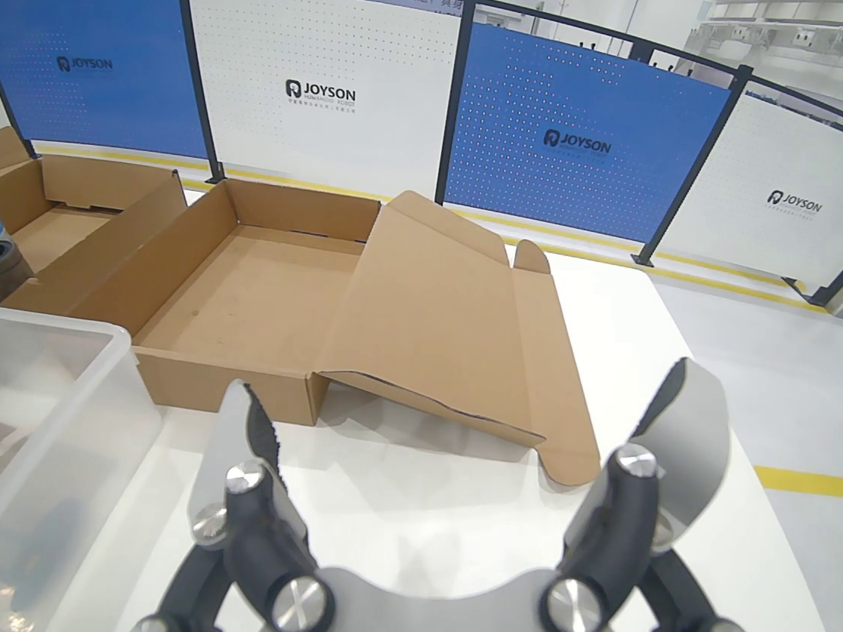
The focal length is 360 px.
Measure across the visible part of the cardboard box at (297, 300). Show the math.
Real size ≈ 48.0 cm
Edge pixels: (120, 265), (571, 355)
Size in pixels = √((571 − 120)² + (355 − 265)²) = 460 px
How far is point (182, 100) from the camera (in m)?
2.06
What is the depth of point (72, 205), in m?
0.47
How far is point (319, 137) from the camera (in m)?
2.17
